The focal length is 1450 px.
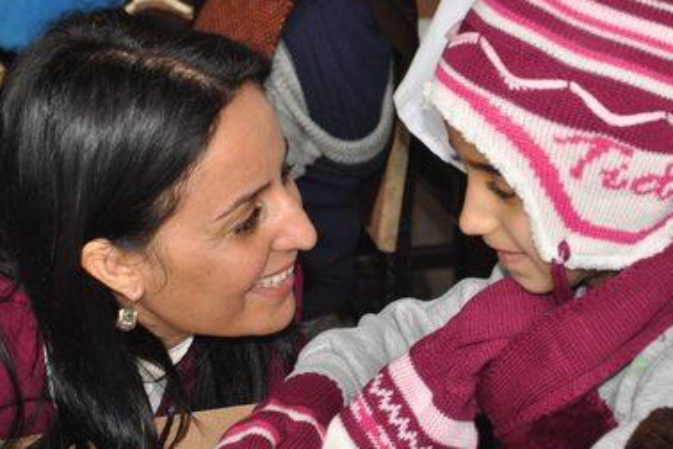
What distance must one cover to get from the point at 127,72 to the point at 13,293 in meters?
0.31

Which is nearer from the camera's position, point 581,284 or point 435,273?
point 581,284

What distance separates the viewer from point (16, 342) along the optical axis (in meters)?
1.75

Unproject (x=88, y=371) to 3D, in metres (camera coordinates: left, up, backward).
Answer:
(0.29, -0.17, -1.71)

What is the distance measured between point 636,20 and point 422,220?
272 centimetres

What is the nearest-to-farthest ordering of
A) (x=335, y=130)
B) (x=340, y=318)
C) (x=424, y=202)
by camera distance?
(x=335, y=130) < (x=340, y=318) < (x=424, y=202)

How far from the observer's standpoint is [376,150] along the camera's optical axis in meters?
2.62

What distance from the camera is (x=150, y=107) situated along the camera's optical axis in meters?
1.69

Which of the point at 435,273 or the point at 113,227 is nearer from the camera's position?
the point at 113,227

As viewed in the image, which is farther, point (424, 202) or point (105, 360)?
point (424, 202)

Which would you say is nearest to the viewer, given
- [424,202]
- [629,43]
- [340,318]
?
[629,43]

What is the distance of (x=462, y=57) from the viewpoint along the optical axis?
1646mm

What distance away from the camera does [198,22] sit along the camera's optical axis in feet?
8.84

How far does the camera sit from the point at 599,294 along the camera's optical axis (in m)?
1.55

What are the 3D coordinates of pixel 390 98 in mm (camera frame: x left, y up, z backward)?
(-99, 230, -2658)

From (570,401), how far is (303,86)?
1.12 metres

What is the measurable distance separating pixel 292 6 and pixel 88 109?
2.99ft

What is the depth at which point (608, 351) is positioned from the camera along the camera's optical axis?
5.01 ft

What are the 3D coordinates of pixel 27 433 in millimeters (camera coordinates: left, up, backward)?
(362, -245, -1689)

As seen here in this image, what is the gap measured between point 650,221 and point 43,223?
700 millimetres

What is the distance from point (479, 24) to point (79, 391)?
0.63 m

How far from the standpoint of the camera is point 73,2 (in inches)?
122

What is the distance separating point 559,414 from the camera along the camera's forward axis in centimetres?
155
